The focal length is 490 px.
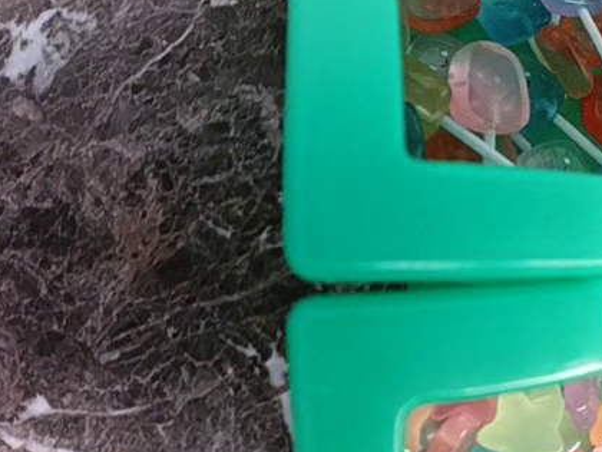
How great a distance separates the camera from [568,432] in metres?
0.10

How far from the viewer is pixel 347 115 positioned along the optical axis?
0.04m

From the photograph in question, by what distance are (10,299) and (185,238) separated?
5.9 centimetres

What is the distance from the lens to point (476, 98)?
11.4cm

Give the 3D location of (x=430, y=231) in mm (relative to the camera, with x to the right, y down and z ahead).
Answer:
(12, 0, 43)

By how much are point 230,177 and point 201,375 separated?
62 millimetres

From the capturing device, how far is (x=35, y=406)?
0.13 meters

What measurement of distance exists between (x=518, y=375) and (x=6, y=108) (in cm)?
15.7

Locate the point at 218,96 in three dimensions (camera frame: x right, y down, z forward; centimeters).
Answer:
(-2.6, -4.1, 15.1)

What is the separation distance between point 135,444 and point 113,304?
0.147 ft

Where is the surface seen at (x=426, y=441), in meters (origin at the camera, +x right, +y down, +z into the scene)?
(0.028, 0.049, 0.101)

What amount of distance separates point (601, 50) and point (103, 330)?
0.17m

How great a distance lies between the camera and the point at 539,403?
10.3 centimetres

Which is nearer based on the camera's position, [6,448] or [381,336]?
[381,336]

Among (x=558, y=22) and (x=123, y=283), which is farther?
(x=123, y=283)

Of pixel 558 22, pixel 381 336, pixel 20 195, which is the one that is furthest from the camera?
pixel 20 195

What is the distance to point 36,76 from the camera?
13.8 cm

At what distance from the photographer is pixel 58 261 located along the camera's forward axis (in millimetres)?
138

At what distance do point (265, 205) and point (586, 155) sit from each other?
0.314 ft

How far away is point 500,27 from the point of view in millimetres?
117

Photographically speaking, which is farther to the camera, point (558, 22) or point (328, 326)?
point (558, 22)

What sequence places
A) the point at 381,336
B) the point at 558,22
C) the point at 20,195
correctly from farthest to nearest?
the point at 20,195 > the point at 558,22 > the point at 381,336

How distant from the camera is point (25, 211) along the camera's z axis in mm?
136
